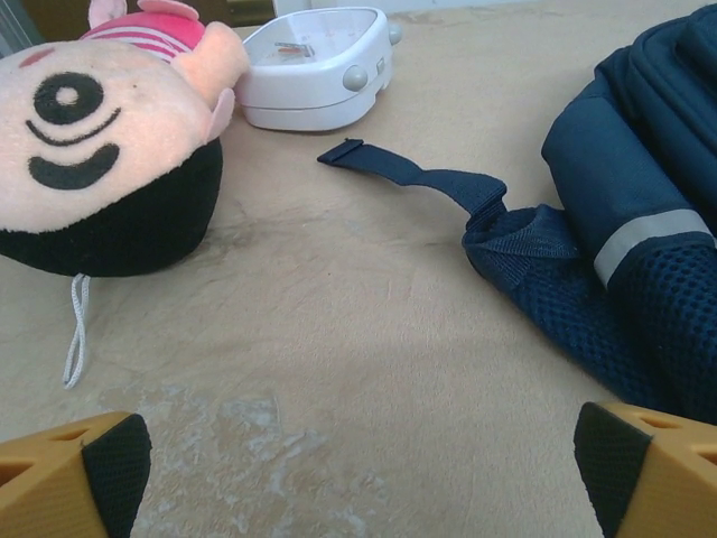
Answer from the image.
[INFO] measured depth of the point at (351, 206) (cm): 22.1
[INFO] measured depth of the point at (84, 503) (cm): 7.5
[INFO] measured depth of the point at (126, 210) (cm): 16.2
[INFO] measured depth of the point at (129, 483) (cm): 8.8
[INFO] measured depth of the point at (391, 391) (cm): 16.3
